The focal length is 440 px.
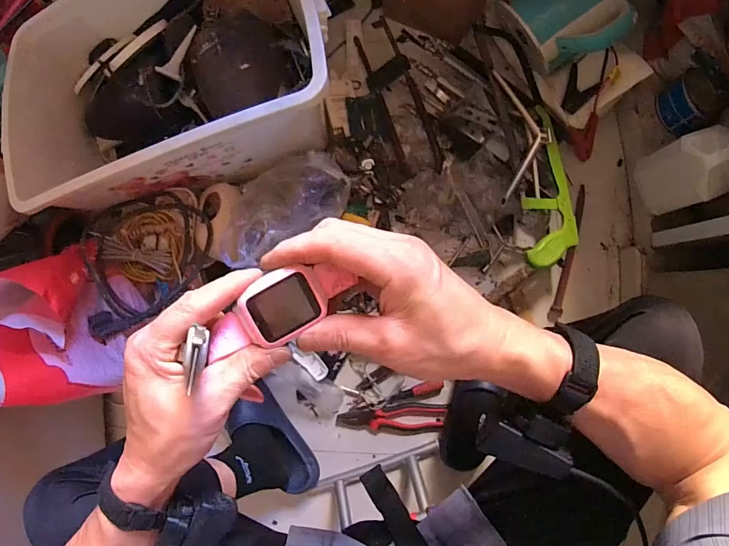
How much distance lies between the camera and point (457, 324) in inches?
9.39

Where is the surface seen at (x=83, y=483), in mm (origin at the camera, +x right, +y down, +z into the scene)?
(-244, 192, 296)

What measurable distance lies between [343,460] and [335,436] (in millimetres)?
52

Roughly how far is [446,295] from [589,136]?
689mm

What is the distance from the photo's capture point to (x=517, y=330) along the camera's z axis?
257mm

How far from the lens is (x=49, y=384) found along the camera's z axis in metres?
0.41

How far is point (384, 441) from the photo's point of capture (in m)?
0.77

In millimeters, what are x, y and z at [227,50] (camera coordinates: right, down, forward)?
(-207, -372, 620)

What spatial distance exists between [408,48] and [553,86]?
11.65 inches

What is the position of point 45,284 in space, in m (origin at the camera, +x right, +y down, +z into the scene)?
(-0.374, 0.010, 0.412)

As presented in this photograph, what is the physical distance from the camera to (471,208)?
2.479 feet

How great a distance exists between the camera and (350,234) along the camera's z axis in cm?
23.7

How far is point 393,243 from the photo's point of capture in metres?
0.23

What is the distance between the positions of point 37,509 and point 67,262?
368 mm

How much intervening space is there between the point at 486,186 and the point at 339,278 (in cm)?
48.8

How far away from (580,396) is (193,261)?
0.58 meters

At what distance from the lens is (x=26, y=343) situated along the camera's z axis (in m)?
0.44

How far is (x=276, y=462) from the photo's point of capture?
27.13 inches
